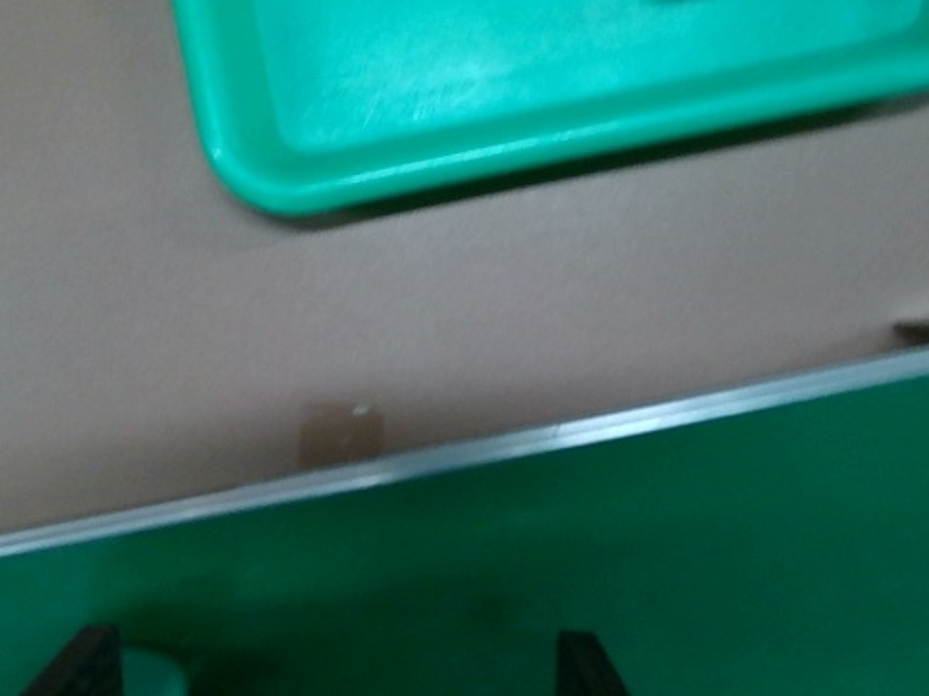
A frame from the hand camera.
Q: in my own camera frame should I move up or down so I'm pointing straight at the green tray at column 376, row 54
Answer in a sentence.
A: Aiming the end effector at the green tray at column 376, row 54 requires, in the camera image, a move up.
Q: Along the gripper's pointing direction, how far is the fingertip plane from the green tray at column 376, row 54? Answer in a sentence.
A: Along where the gripper points, the separation between its tips and the green tray at column 376, row 54 is 4.0 inches.
Q: Which way, and how far, should the hand shift sideways to be centered on the green tray at column 376, row 54? Answer in a sentence.
A: The left/right displacement of the green tray at column 376, row 54 relative to the tool tip is 0.2 inches to the right.
